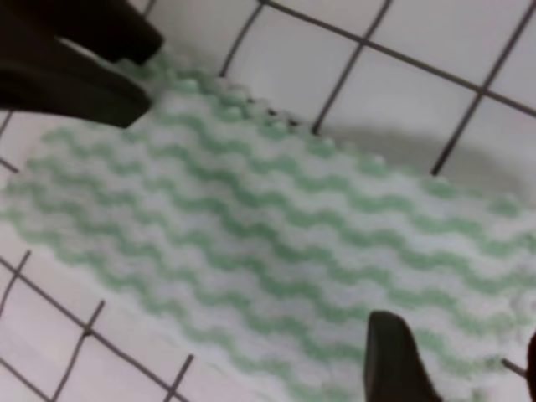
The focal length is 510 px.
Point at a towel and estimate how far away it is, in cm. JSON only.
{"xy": [257, 236], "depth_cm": 21.1}
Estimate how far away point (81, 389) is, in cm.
23.6
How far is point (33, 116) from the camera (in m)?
0.25
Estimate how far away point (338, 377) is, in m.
0.20
